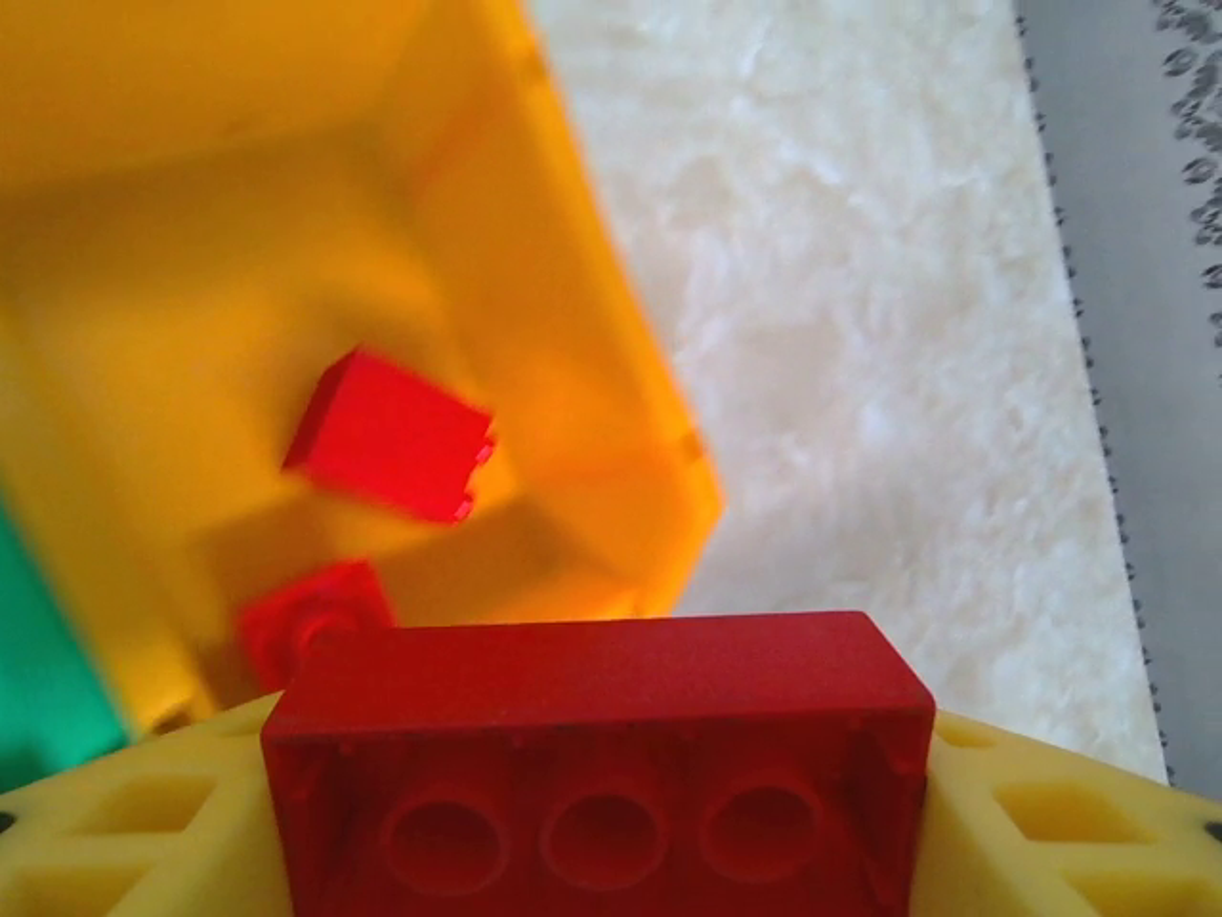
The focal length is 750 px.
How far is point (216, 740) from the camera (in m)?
0.077
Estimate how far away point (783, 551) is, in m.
0.292
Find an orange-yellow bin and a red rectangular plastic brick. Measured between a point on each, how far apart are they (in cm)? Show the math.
Orange-yellow bin: pixel (252, 190), depth ≈ 19.6 cm
Red rectangular plastic brick: pixel (684, 765), depth ≈ 7.0 cm
Gap in the image plane ≈ 14.1 cm
Depth gap = 19.6 − 7.0 = 12.6 cm
Distance = √(gap in the image plane² + depth gap²) = √(14.1² + 12.6²) = 18.9 cm
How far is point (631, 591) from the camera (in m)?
0.211
